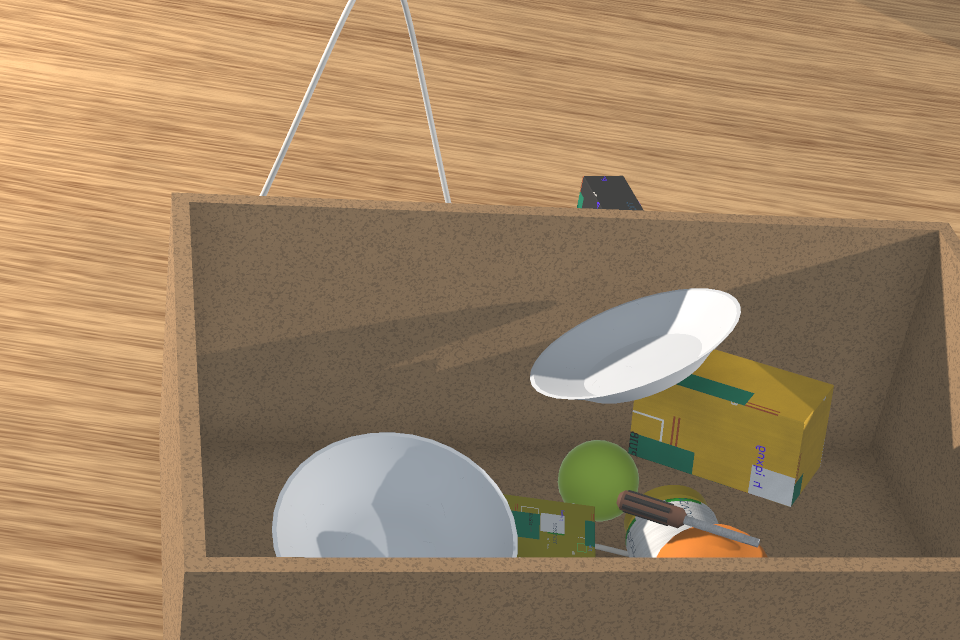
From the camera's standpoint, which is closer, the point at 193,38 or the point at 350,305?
the point at 350,305

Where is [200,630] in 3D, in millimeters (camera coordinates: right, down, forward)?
(-157, 174, 1060)

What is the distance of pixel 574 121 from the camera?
2001 millimetres

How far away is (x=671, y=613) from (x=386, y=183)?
82.0 cm

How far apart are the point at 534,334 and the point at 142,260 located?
406 millimetres

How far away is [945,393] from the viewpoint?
1.445 m

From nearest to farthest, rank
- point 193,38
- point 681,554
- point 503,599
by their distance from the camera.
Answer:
point 503,599, point 681,554, point 193,38

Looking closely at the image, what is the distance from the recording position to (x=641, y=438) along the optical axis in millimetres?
1391

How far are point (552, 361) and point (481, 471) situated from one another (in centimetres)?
13.5

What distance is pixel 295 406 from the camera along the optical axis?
1.468 m

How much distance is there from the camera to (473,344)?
145.9 centimetres

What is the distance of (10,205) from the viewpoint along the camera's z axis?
5.635ft

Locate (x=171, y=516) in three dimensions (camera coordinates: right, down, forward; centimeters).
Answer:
(-19.9, 12.7, 121.5)

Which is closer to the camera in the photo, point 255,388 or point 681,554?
point 681,554

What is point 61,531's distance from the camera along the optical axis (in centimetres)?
137.0

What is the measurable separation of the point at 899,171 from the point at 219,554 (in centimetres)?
96.0

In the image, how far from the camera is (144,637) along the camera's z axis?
50.93 inches
